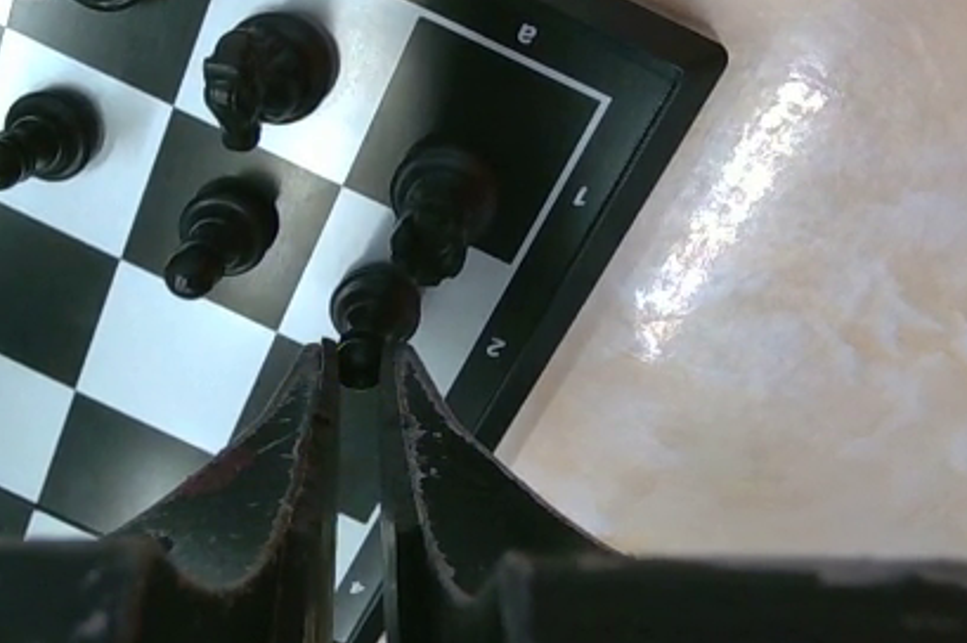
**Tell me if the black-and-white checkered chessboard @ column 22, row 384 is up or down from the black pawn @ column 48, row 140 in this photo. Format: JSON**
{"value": "down"}

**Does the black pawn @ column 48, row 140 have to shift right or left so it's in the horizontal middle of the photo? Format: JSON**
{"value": "right"}

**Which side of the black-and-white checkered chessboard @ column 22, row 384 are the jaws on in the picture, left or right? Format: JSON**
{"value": "right"}

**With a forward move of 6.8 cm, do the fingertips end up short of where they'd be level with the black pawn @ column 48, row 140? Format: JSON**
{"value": false}

